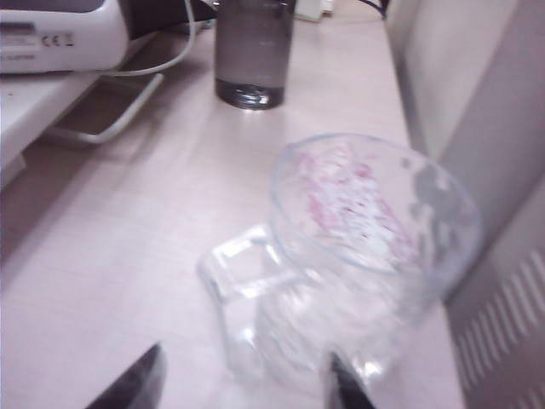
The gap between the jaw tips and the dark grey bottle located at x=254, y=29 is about 29.0 centimeters.
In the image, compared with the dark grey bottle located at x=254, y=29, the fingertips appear lower.
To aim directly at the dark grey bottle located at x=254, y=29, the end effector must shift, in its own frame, up.
